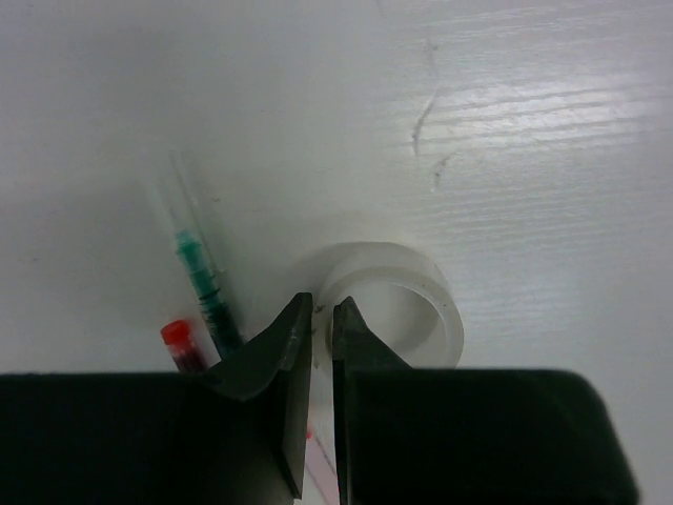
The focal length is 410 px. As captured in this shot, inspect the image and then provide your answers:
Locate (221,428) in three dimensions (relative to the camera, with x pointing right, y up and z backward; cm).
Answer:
(-1.4, -2.0, -4.8)

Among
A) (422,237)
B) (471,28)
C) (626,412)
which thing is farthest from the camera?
(626,412)

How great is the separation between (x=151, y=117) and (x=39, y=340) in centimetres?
10.1

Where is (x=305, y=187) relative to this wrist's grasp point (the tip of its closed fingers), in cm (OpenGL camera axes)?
(-0.5, 4.0, 1.2)

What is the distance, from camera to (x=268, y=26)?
12.1 cm

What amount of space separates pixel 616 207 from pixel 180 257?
0.151m

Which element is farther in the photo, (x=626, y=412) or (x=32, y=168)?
(x=626, y=412)

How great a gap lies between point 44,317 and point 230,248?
0.080 m

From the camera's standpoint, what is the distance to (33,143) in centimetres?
13.3

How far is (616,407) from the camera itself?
0.547ft

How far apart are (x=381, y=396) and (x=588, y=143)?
134 millimetres

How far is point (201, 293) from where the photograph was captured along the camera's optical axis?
0.480ft

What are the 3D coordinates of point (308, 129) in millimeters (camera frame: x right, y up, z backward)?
(-10, 41, -131)

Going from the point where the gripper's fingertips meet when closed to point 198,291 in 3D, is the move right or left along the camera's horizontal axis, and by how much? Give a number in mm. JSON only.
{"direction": "left", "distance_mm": 45}

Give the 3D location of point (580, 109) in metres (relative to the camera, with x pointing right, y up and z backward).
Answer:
(0.076, 0.047, -0.128)

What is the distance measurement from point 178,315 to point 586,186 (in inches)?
5.95

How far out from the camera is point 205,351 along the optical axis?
6.22 inches

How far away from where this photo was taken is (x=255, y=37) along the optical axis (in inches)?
4.80

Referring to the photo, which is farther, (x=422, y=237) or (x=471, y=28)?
(x=422, y=237)

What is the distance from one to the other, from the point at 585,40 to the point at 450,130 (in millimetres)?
46

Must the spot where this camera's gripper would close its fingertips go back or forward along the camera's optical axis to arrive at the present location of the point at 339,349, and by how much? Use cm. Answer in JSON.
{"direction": "back", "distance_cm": 5.4}

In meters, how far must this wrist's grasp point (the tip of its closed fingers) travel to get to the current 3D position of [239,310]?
0.032

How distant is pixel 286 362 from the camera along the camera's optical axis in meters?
0.086

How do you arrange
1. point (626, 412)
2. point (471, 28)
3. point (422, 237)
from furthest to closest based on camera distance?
point (626, 412) → point (422, 237) → point (471, 28)

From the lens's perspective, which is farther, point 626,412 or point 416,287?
point 626,412

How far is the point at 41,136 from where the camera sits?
0.132 metres

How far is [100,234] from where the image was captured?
0.144 metres
